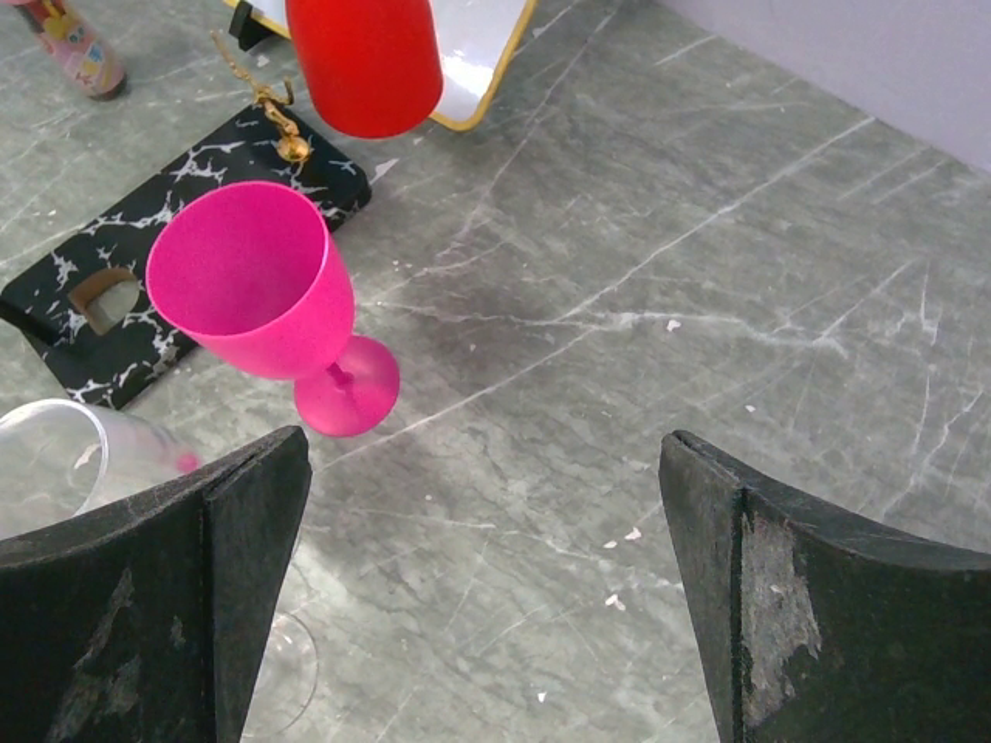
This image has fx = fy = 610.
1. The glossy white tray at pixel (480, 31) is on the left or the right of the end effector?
Relative to my fingers, the glossy white tray at pixel (480, 31) is on my left.
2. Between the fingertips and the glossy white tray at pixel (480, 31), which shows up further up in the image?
The glossy white tray at pixel (480, 31) is further up in the image.
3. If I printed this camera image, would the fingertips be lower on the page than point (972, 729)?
No.
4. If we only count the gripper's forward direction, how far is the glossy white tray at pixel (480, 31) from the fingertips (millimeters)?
Projected onto the approach axis, the distance from the fingertips to the glossy white tray at pixel (480, 31) comes to 403 mm.
